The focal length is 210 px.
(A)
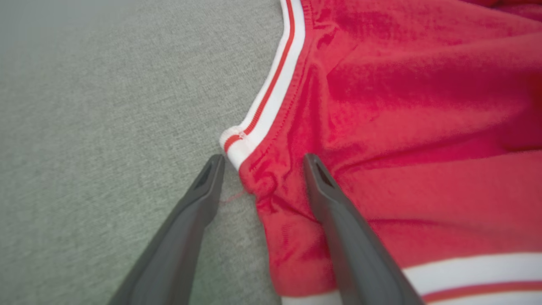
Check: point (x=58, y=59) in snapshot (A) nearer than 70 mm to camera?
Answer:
nope
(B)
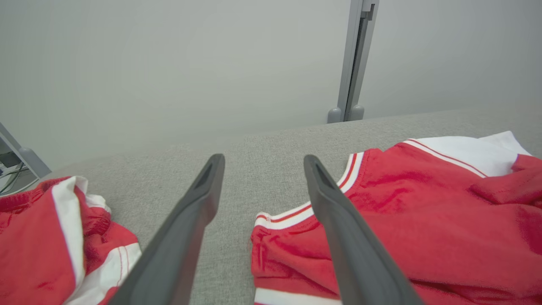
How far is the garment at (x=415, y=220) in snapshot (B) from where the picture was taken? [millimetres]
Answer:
144 mm
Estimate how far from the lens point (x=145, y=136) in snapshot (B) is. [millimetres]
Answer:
610 mm
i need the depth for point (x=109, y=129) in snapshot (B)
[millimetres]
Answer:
584 mm
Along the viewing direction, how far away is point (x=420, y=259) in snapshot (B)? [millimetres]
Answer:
124 mm
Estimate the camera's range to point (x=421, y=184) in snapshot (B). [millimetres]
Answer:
203 mm
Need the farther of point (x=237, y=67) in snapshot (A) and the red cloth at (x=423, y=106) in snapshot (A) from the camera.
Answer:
point (x=237, y=67) in snapshot (A)
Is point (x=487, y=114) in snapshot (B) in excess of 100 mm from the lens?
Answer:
yep
